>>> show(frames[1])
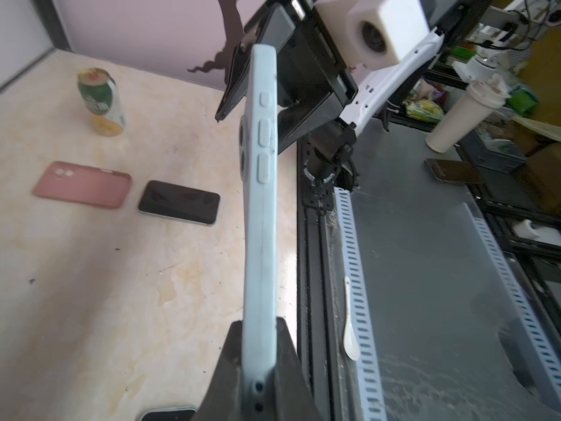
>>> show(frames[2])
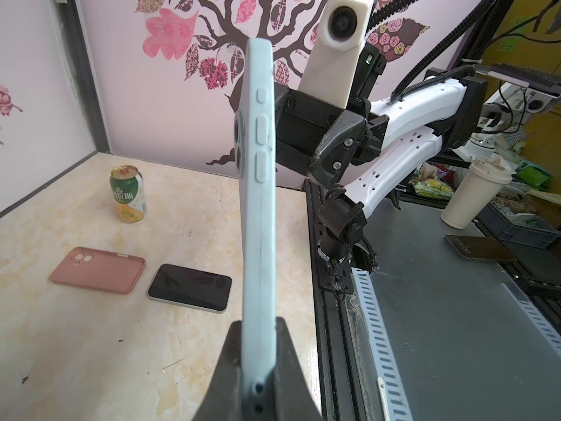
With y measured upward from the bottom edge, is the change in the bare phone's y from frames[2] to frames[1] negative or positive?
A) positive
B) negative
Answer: A
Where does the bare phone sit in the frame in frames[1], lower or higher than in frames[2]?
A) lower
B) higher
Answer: B
